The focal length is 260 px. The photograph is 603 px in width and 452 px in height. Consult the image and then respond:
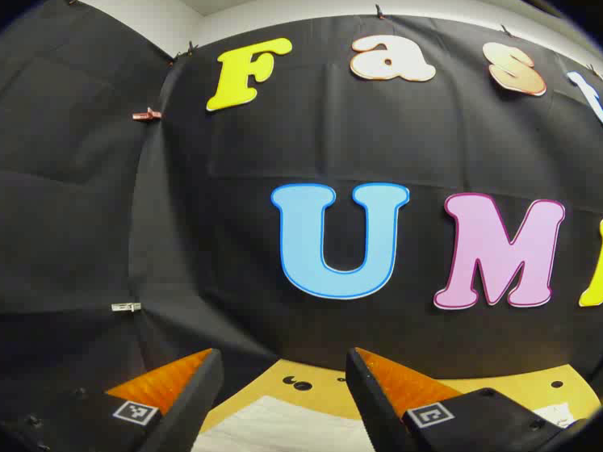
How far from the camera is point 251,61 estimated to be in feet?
1.997

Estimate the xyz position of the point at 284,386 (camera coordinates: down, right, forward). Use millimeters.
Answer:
(522, -42, 609)

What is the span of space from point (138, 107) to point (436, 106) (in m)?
0.890

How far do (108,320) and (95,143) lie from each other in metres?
0.610

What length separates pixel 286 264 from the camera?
61.6 cm

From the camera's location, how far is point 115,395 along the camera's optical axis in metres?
0.064

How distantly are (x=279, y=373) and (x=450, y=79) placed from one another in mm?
1043

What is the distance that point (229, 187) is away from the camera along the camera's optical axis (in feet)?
2.100

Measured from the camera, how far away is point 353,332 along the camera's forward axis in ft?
2.008

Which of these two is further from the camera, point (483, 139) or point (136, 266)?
point (136, 266)

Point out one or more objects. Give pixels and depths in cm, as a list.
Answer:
- tabletop (290, 382): 63.4 cm

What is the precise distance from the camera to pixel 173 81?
0.696 metres

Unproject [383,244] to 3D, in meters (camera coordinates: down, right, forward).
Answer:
(0.043, 0.179, 0.538)

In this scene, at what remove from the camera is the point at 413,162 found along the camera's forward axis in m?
0.502

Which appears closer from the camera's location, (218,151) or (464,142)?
(464,142)

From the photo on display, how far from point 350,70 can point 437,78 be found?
0.215 meters

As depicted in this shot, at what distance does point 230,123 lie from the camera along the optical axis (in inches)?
24.78
